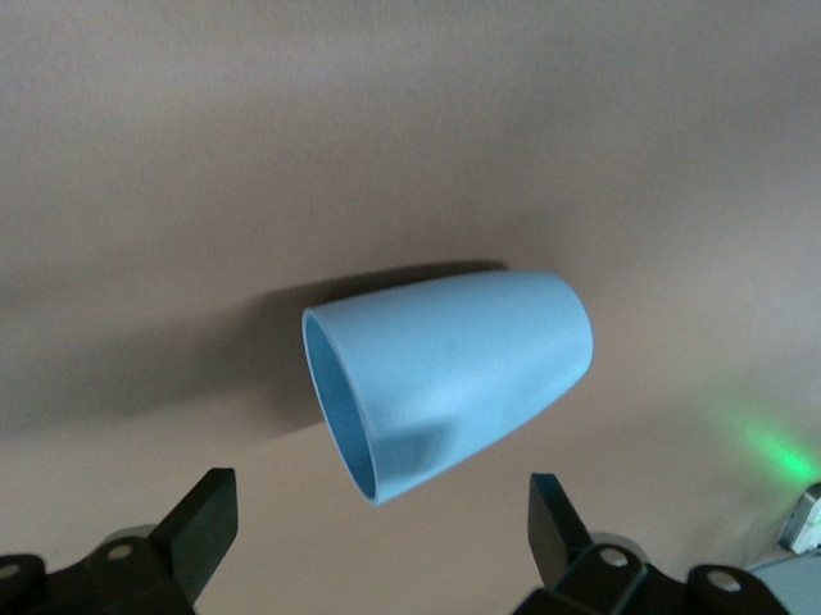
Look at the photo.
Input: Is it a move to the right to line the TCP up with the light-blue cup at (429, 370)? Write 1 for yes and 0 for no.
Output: 1
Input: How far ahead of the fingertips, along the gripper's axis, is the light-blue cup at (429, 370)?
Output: ~9 millimetres
